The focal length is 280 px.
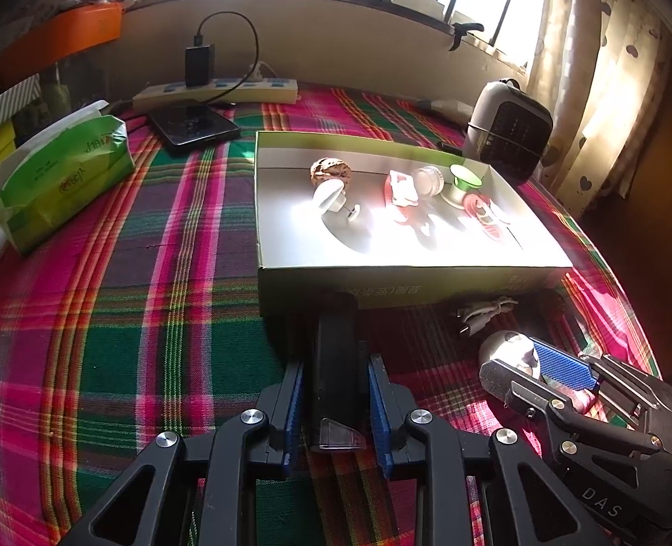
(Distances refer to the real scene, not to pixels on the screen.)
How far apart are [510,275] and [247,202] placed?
7.28 inches

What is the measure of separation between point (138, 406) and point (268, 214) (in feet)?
0.463

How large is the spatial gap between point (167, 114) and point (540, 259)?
1.437 ft

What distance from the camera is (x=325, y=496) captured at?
0.294ft

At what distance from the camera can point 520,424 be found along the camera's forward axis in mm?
122

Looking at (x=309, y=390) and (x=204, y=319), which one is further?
(x=204, y=319)

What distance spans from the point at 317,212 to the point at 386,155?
0.094 metres

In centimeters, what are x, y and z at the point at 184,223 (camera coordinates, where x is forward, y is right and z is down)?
(16.8, -10.1, -3.4)

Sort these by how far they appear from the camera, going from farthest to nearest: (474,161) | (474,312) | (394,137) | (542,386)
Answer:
(394,137) > (474,161) > (474,312) > (542,386)

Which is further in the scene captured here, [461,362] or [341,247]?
[341,247]

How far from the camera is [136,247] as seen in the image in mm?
149

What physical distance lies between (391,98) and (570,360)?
0.568 m

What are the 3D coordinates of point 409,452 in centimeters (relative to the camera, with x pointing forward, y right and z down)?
(6.5, 2.1, 4.9)

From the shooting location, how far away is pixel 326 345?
10.8cm

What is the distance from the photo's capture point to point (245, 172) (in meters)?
0.217

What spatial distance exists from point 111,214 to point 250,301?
14.2cm

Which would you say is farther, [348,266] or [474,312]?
[474,312]

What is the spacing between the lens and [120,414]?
0.293 ft

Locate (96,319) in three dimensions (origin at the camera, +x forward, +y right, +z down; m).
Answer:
(0.113, -0.132, 0.023)

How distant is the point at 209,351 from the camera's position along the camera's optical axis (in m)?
0.121

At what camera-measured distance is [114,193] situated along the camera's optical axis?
0.579ft

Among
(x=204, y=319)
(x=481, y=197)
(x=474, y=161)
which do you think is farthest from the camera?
(x=474, y=161)

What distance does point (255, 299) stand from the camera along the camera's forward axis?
0.144 meters
